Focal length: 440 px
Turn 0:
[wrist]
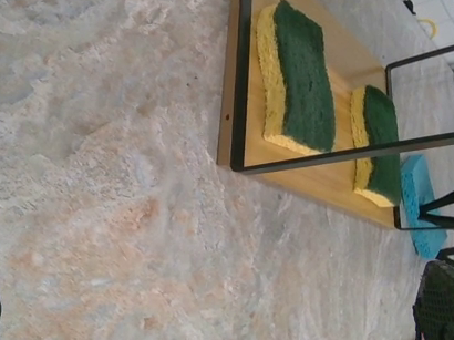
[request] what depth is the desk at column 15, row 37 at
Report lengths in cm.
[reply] 20.0 cm
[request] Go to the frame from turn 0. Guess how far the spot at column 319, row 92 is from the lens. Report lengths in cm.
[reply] 35.2 cm
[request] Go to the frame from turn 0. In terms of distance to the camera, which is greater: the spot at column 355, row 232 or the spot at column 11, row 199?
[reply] The spot at column 355, row 232
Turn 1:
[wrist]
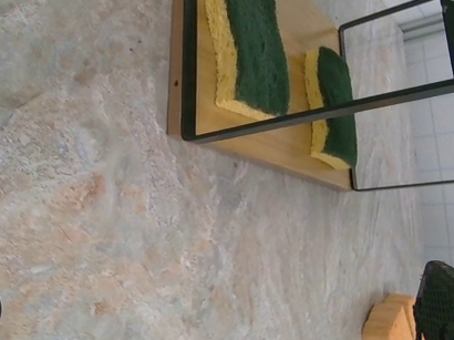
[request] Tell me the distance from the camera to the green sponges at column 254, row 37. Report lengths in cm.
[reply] 31.2 cm
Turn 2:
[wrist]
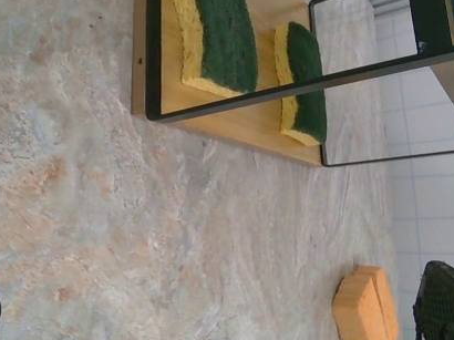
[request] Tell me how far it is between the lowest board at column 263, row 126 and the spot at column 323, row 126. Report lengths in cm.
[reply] 8.8 cm
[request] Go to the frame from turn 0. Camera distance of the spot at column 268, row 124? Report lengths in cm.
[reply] 32.4 cm
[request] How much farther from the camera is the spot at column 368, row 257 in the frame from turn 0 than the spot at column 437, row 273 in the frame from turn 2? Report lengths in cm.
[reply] 37.3 cm
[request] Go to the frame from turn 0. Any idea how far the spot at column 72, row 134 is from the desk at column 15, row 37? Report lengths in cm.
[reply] 5.5 cm
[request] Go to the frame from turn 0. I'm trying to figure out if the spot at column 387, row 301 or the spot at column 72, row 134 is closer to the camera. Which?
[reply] The spot at column 72, row 134
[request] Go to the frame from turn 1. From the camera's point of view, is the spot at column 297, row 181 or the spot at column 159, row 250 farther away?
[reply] The spot at column 297, row 181
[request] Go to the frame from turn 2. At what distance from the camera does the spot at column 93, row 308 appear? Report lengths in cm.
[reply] 23.3 cm
